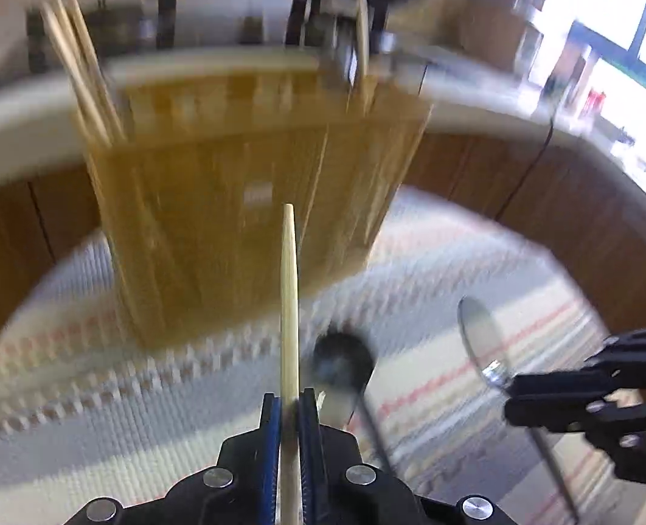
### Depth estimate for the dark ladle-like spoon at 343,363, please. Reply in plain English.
Measured from the camera, the dark ladle-like spoon at 343,363 is 22.6 centimeters away.

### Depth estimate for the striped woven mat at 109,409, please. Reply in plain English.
Measured from the camera, the striped woven mat at 109,409 is 17.5 centimeters away.

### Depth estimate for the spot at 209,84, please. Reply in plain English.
Measured from the camera, the spot at 209,84 is 18.3 centimeters away.

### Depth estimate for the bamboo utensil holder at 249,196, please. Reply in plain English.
Measured from the camera, the bamboo utensil holder at 249,196 is 16.5 centimeters away.

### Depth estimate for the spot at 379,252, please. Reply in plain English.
Measured from the camera, the spot at 379,252 is 31.8 centimeters away.

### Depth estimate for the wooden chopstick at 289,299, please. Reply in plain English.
Measured from the camera, the wooden chopstick at 289,299 is 14.6 centimeters away.

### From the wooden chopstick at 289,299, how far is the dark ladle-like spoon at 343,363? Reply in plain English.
Between the wooden chopstick at 289,299 and the dark ladle-like spoon at 343,363, the distance is 9.7 centimeters.

